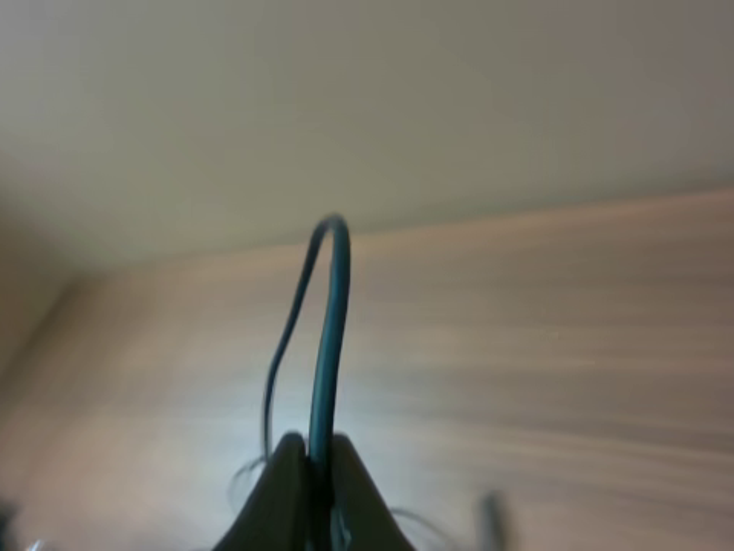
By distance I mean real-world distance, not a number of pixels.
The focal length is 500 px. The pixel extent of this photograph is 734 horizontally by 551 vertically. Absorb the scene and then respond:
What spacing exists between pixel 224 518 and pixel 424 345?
24.6 centimetres

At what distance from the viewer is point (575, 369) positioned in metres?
0.40

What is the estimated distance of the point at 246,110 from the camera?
52.0cm

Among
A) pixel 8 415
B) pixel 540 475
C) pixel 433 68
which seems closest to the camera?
pixel 540 475

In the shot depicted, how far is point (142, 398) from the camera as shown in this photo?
604 mm

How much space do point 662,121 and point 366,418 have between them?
0.35 metres

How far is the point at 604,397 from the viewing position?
38.0cm

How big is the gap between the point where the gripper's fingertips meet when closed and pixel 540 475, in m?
0.32

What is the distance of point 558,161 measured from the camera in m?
0.48

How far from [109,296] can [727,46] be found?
2.792 feet

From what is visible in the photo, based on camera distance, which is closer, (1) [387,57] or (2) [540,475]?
(2) [540,475]

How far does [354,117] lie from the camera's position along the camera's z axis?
49.4cm

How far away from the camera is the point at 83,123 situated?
0.60 m

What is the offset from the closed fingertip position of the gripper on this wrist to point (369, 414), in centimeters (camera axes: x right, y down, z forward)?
(1.1, 9.1, 35.9)

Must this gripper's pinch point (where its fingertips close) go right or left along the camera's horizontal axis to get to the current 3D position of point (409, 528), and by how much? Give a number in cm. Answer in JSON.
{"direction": "right", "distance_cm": 4.1}

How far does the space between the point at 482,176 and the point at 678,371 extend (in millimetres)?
242

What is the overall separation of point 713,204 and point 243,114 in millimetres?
446

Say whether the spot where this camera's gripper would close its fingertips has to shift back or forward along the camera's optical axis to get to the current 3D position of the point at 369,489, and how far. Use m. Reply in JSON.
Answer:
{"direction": "back", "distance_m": 0.024}

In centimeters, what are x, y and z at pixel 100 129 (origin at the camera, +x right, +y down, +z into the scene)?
(-34.2, -18.8, 60.2)

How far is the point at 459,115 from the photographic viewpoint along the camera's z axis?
1.522ft

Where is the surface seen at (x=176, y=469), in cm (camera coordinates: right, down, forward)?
(-20.2, 20.6, 50.7)

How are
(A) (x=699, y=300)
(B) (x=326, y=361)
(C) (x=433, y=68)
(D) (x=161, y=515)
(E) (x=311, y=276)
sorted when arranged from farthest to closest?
(E) (x=311, y=276) → (D) (x=161, y=515) → (C) (x=433, y=68) → (A) (x=699, y=300) → (B) (x=326, y=361)

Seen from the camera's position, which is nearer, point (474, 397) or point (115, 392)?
point (474, 397)

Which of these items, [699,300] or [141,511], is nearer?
[699,300]

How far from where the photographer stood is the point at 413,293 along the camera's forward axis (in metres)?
0.53

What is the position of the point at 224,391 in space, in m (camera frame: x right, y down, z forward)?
(-0.164, 0.132, 0.552)

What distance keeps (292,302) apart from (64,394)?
0.40 m
